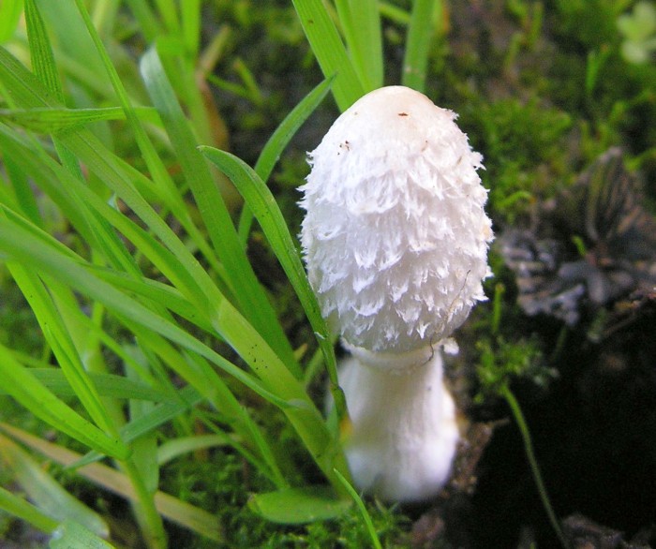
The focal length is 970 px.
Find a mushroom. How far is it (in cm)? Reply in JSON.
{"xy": [395, 277], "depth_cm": 16.6}
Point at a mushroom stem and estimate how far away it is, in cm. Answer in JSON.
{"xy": [399, 426], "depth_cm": 20.5}
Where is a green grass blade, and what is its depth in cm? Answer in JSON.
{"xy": [215, 213], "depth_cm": 18.3}
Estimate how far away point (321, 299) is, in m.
0.18
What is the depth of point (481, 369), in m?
0.22
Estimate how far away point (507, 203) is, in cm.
23.5
